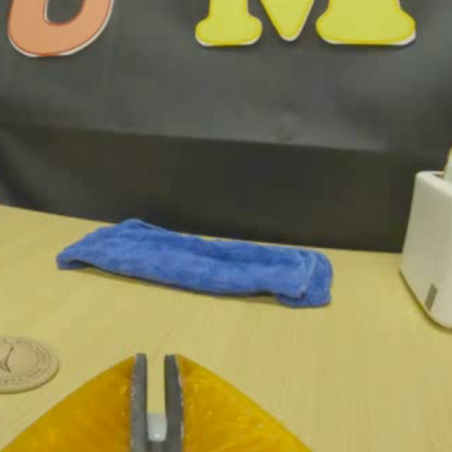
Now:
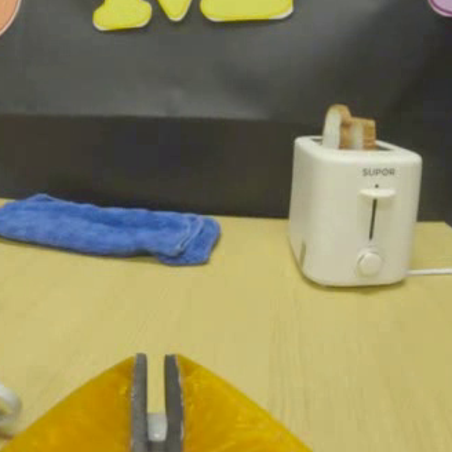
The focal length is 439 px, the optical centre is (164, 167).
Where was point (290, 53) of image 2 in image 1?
[409, 81]
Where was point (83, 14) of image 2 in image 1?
[183, 27]
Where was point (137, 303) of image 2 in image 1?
[265, 349]
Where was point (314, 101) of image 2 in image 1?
[435, 134]
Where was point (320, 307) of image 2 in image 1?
[443, 350]
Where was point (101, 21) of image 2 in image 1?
[204, 36]
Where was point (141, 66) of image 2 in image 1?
[247, 87]
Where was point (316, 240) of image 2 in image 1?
[448, 284]
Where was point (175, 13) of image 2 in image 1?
[288, 32]
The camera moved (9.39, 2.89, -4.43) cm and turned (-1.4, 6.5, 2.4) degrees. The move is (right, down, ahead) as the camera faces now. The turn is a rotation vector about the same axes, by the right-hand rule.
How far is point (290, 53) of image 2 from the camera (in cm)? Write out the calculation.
Match in image 1: (409, 81)
Lens distortion: too large to triangulate
Estimated depth: about 62.4 cm
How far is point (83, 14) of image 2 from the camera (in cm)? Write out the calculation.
Match in image 1: (183, 27)
Lens distortion: too large to triangulate
Estimated depth: about 77.1 cm
